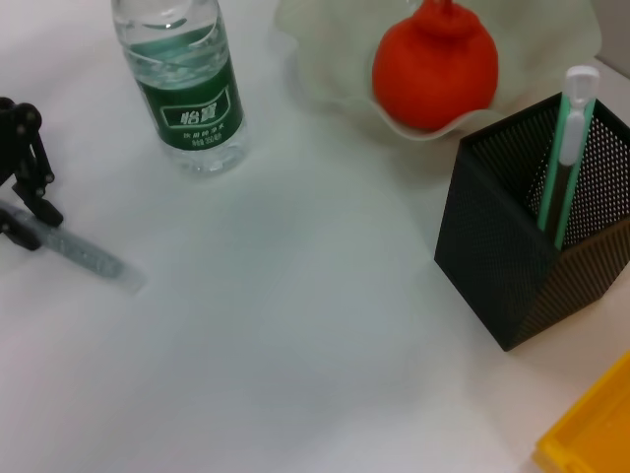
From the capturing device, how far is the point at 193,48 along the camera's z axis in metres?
0.33

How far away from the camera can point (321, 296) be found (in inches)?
14.02

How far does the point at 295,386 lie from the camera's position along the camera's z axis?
327 mm

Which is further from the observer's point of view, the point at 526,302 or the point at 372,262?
the point at 372,262

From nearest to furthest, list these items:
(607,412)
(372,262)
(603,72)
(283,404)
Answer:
(607,412) < (283,404) < (372,262) < (603,72)

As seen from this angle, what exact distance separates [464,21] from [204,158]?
0.19m

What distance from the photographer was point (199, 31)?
12.74 inches

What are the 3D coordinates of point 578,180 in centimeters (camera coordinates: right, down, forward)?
(13.4, -3.0, 31.4)

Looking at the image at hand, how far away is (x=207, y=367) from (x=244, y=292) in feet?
0.16

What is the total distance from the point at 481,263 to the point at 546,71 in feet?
0.58

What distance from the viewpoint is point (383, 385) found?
12.81 inches

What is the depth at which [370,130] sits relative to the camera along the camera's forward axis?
0.42 metres

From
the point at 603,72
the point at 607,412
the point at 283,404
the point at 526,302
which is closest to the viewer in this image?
the point at 607,412

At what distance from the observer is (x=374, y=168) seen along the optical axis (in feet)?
1.33

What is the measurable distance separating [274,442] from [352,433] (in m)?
0.04

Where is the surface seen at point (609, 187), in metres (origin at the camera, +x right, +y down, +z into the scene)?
(0.142, -0.025, 0.297)

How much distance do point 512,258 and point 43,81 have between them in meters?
0.38

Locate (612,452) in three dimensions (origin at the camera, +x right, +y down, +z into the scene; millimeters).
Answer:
(116, 86, 241)

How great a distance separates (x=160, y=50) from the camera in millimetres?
324

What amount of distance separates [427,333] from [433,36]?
0.19m

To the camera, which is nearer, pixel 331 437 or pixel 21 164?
pixel 331 437

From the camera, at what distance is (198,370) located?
0.34 metres
